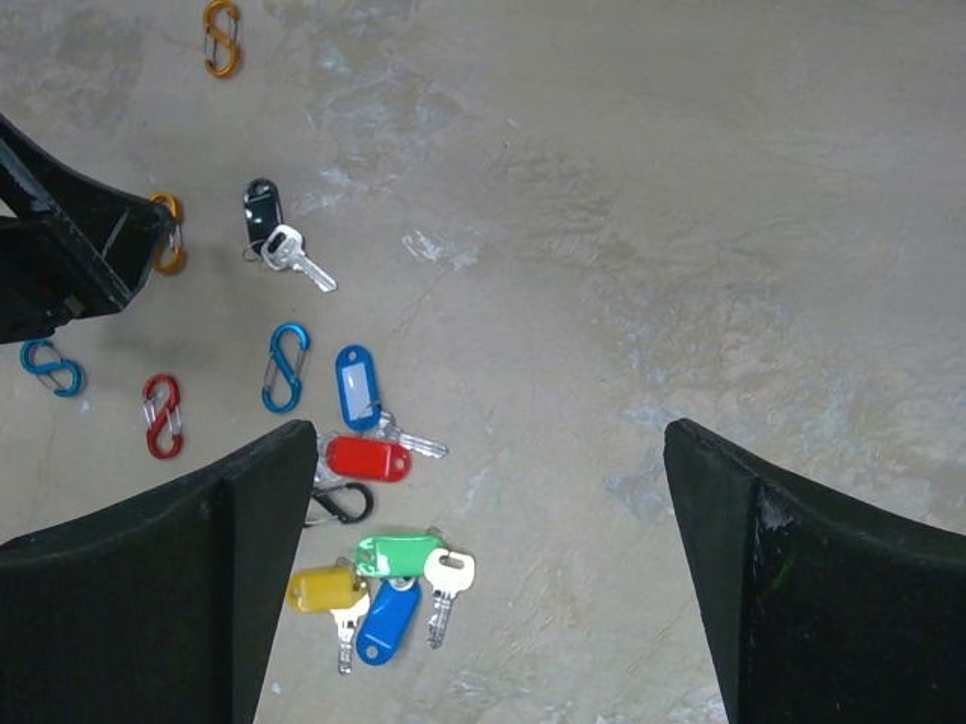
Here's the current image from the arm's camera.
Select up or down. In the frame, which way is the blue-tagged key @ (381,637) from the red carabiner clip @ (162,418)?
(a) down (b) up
(a)
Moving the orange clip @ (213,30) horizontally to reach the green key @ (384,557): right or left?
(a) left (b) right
(b)
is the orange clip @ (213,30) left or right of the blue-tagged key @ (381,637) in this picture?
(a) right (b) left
(b)
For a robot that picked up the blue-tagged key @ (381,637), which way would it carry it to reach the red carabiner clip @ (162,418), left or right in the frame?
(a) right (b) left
(b)
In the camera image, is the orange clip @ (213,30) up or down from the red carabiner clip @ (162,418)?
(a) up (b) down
(a)
